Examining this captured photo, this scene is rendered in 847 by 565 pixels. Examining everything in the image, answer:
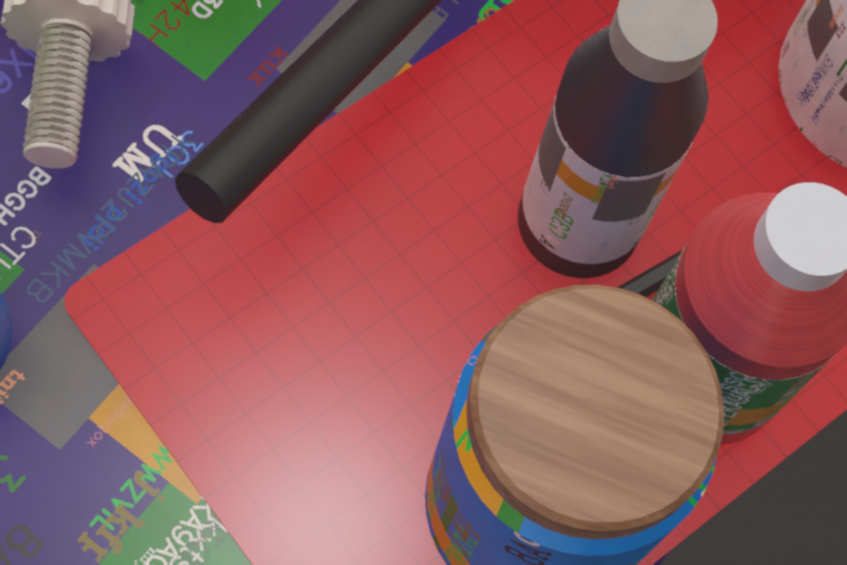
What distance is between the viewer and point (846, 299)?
0.50 meters

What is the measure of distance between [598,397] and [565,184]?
10.9 centimetres

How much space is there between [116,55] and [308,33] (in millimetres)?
76

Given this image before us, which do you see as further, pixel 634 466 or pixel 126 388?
pixel 126 388

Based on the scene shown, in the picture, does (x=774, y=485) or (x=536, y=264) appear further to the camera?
(x=774, y=485)

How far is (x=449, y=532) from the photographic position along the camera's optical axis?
1.734 ft

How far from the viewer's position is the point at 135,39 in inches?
24.90

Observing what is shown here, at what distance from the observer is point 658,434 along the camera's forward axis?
1.504 ft

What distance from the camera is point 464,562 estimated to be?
535mm

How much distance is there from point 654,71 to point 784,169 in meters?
0.17

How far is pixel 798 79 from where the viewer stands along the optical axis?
62.0cm

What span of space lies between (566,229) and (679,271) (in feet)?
0.21

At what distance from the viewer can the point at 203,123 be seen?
0.62m

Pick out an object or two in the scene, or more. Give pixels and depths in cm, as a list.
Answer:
- bolt (63,65): 58.9 cm

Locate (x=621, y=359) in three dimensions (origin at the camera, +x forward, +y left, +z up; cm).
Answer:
(46.6, -5.7, -2.2)

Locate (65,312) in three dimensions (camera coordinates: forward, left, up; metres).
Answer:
(0.589, 0.131, -0.011)

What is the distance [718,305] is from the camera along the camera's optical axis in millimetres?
502

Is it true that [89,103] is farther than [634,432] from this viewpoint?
Yes
